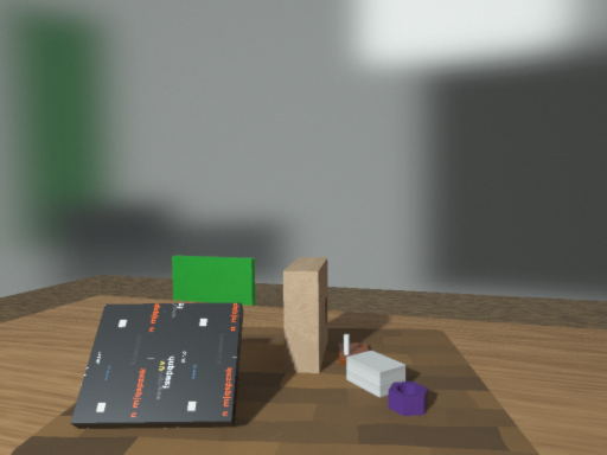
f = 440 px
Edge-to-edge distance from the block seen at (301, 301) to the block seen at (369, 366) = 4 cm
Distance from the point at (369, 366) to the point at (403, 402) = 7 cm
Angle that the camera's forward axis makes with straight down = 86 deg
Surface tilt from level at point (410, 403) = 88 deg
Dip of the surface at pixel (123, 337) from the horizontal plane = 49 deg
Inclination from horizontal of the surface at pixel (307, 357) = 90 deg
